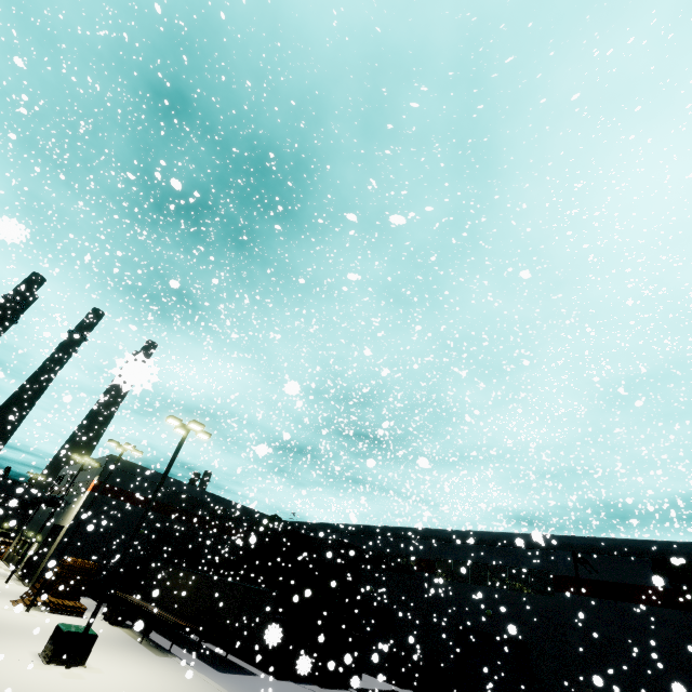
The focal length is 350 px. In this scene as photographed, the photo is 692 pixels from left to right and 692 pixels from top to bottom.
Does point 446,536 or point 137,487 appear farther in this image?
point 137,487

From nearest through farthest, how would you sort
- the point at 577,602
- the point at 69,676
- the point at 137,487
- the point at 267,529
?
the point at 69,676, the point at 577,602, the point at 267,529, the point at 137,487

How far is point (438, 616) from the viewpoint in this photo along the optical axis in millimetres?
27016

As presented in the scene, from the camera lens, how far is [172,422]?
1823cm

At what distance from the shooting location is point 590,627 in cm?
2117

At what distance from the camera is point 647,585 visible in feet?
67.6

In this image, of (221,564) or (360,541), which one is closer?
(221,564)

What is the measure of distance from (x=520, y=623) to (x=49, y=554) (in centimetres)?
3717

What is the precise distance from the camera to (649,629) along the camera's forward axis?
64.3 ft

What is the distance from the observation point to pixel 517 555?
84.6 ft

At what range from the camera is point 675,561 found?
8109mm

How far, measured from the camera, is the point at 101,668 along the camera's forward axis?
1384 centimetres

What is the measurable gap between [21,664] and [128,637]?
944 centimetres

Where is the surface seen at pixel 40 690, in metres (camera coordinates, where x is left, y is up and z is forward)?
(9.45, -10.65, 10.70)

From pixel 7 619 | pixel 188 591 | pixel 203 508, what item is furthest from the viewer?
pixel 203 508

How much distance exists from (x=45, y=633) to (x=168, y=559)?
65.6ft

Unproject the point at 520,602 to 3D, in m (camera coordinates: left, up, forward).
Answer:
(-12.17, -17.89, 24.11)

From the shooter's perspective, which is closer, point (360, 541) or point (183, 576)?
point (183, 576)

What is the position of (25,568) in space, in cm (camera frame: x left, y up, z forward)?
(3000, -2079, 3238)

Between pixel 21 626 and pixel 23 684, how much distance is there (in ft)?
28.5

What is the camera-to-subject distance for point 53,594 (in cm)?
2262

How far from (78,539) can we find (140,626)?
33569mm

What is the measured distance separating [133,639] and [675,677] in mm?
29416
